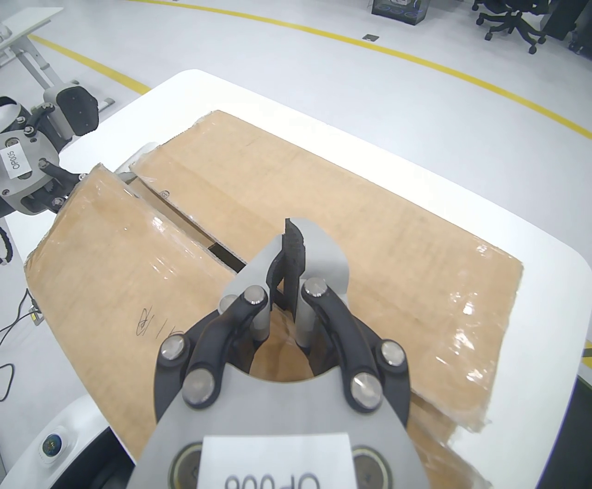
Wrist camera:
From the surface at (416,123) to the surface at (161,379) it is 163.4 cm.
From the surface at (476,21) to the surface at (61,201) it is 334.5 cm.
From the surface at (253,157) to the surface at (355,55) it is 205.0 cm.
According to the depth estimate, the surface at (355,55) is 166.4 cm from the camera.
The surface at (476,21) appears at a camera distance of 187.3 cm.
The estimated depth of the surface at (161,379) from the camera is 6.3 cm.
